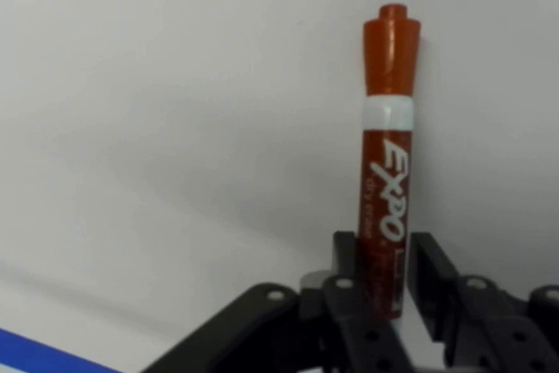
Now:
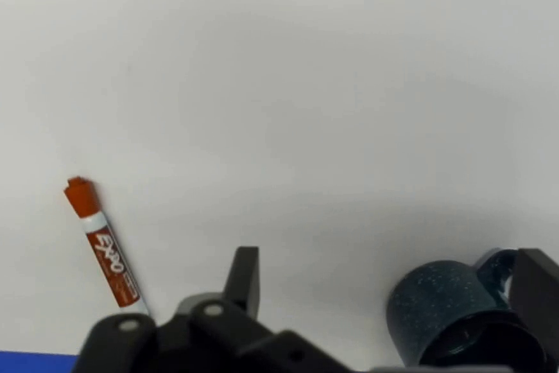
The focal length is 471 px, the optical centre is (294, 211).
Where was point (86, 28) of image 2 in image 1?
out of view
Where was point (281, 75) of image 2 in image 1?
out of view
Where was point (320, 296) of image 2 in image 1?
hidden
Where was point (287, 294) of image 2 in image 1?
hidden
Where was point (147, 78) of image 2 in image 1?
out of view
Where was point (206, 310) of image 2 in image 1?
on the gripper
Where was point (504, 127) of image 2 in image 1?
out of view
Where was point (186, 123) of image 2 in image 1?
out of view
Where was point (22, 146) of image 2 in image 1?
out of view
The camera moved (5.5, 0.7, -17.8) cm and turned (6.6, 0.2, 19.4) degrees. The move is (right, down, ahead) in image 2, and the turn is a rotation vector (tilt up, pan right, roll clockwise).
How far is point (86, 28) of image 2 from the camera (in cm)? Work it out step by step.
Same point in image 1: out of view, so can't triangulate
Estimated depth ≈ 30.8 cm
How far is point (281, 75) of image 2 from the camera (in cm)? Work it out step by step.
Same point in image 1: out of view, so can't triangulate
Estimated depth ≈ 33.0 cm
